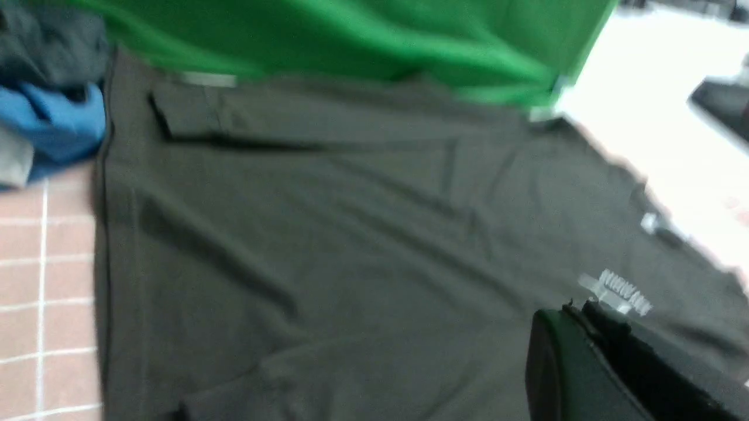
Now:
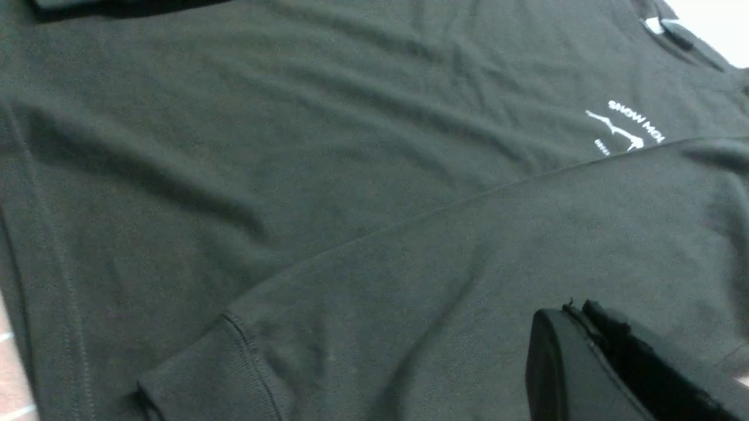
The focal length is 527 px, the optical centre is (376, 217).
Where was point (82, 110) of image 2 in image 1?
[182, 205]
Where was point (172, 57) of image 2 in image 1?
[254, 181]
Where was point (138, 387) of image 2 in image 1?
[180, 406]
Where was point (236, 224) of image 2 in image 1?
[277, 303]
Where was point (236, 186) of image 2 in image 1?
[283, 276]
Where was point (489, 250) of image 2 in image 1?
[480, 366]
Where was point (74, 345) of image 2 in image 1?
[138, 365]
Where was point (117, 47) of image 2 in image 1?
[217, 168]
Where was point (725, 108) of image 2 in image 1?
[708, 295]
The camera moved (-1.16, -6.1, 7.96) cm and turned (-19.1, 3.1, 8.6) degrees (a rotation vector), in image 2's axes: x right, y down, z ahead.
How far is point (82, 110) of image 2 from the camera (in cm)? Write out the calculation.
Match in image 1: (182, 205)
Lens distortion: small
Without the rotation = (182, 205) rotated by (19.1, -3.1, -8.6) degrees = (123, 54)
Shift in y = 54 - 110 = -56 px
Pixels from centre = 54 - 217 = -163 px
Depth = (focal length * move down - pixels from centre * move ahead) / shift = (527 * (-6.1) - (-163) * 7.96) / (-56) = (-3214.7 - (-1297.48)) / (-56) = -1917.22 / (-56) = 34.2 cm
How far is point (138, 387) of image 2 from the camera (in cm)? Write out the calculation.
Match in image 1: (180, 406)
Lens distortion: small
Without the rotation = (180, 406) rotated by (19.1, -3.1, -8.6) degrees = (178, 253)
Shift in y = 253 - 387 = -134 px
Pixels from centre = 253 - 217 = 36 px
Depth = (focal length * move down - pixels from centre * move ahead) / shift = (527 * (-6.1) - 36 * 7.96) / (-134) = (-3214.7 - 286.56) / (-134) = -3501.26 / (-134) = 26.1 cm
